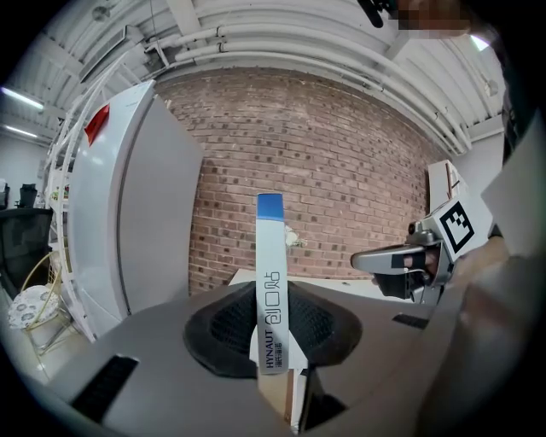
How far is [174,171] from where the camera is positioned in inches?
20.46

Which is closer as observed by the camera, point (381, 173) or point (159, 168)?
point (159, 168)

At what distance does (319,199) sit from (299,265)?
473 millimetres

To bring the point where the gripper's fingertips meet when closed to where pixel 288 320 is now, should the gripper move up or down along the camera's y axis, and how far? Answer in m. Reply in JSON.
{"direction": "down", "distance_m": 0.027}

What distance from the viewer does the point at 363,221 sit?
85.8 centimetres

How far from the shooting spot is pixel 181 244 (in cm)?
67.0

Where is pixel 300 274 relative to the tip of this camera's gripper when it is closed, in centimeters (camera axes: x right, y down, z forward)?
(19.9, 33.9, 74.3)

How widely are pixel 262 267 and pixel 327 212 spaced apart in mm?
854

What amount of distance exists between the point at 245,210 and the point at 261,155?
0.393 m

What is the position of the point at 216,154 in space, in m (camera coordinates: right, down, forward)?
(-0.394, -0.464, 0.828)

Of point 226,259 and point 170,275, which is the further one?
point 226,259

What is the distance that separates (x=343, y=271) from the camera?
86.0 cm

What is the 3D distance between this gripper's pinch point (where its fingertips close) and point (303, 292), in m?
0.033

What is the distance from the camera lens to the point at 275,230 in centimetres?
10.4

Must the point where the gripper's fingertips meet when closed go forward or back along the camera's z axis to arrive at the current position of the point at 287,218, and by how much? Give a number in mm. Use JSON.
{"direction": "forward", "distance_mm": 735}

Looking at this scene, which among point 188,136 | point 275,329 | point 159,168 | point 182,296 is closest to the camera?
point 275,329

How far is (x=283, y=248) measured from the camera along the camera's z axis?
100 mm

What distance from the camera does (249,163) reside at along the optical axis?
833 millimetres

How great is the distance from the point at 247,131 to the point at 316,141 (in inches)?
19.92

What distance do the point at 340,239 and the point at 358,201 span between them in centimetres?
31.6

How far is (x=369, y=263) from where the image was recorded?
15.7 centimetres

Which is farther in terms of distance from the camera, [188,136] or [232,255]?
[232,255]

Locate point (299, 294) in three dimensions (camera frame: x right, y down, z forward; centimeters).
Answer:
(1.9, 5.3, 8.2)

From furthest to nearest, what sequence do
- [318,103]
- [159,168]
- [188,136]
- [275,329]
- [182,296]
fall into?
[318,103], [182,296], [188,136], [159,168], [275,329]

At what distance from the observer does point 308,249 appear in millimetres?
852

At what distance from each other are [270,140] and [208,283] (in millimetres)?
1138

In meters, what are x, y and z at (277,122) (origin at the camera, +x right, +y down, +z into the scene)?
(0.048, -0.719, 0.832)
